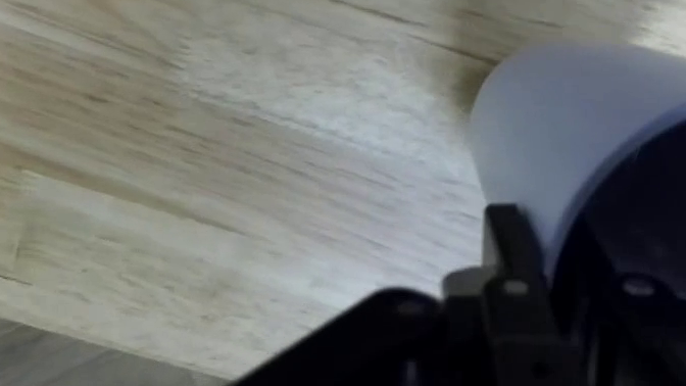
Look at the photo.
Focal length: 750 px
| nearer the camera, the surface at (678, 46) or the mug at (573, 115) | mug at (573, 115) |
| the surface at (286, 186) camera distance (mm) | 313 |
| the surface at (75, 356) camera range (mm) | 1198 |
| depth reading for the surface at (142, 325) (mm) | 339 |
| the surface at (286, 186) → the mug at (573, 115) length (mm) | 158 |
